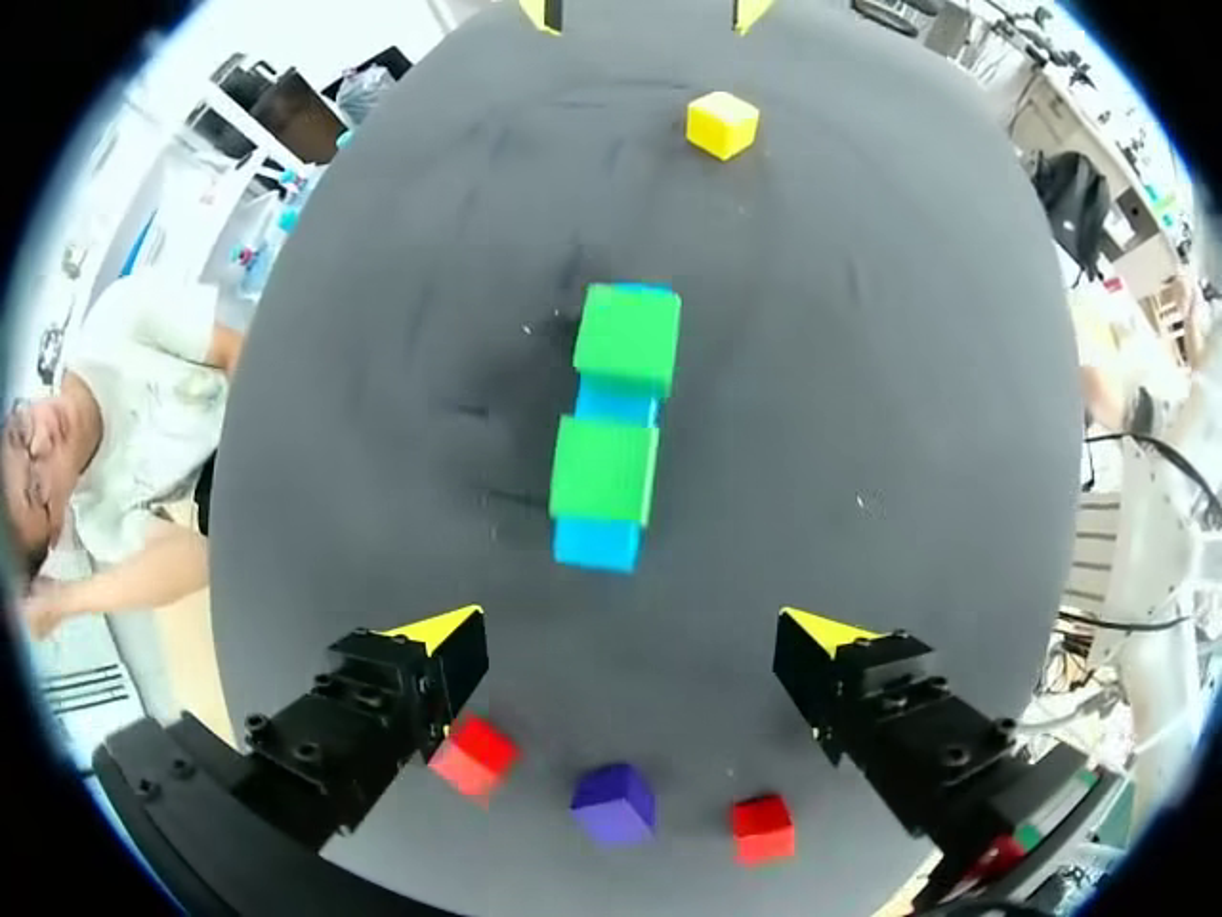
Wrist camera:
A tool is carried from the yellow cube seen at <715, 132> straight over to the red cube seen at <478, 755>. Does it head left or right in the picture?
left

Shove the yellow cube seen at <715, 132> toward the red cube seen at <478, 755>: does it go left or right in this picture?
left

